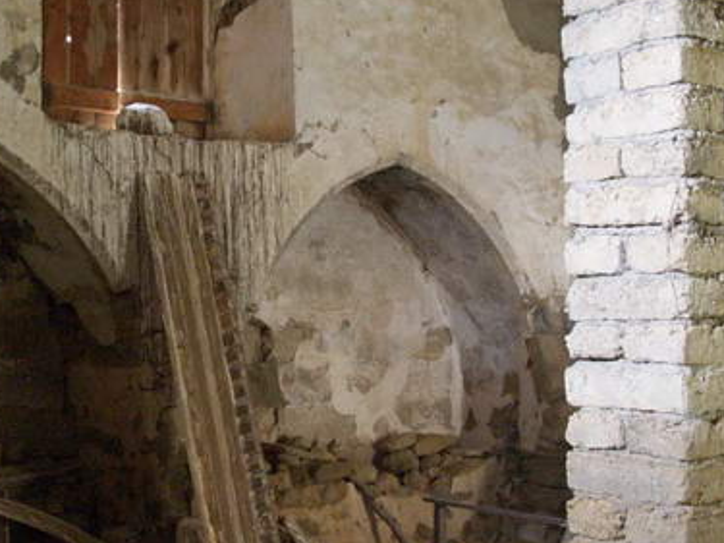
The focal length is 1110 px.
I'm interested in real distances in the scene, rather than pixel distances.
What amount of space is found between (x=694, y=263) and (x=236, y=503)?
110 inches

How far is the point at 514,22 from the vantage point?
23.9ft

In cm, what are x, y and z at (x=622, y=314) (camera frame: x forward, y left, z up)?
(338, -79, -13)

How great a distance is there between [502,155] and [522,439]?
6.40 ft

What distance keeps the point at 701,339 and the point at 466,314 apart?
461cm

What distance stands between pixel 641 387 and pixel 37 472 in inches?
153

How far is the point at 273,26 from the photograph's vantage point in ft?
21.3

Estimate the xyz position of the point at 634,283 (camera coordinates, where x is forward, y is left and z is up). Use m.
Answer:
(3.35, -0.81, -0.03)

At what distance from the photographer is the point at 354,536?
22.7 feet

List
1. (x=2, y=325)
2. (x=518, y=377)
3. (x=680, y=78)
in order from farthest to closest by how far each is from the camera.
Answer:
1. (x=518, y=377)
2. (x=2, y=325)
3. (x=680, y=78)

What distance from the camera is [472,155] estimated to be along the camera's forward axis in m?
7.03

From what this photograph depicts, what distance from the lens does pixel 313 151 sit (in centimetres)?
635

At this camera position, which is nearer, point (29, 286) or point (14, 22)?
point (14, 22)

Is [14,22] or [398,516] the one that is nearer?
[14,22]

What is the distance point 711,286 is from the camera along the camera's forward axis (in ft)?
10.8

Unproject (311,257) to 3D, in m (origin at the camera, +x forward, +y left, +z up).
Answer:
(7.39, 0.33, 0.09)

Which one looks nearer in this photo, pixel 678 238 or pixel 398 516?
pixel 678 238

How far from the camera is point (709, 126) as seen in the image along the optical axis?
330 centimetres

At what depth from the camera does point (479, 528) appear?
761 cm

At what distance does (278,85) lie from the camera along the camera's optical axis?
6435 millimetres

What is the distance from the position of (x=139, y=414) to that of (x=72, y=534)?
2.23 ft

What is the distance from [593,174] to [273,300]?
4041 mm

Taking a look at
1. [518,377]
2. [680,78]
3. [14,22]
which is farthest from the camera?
[518,377]
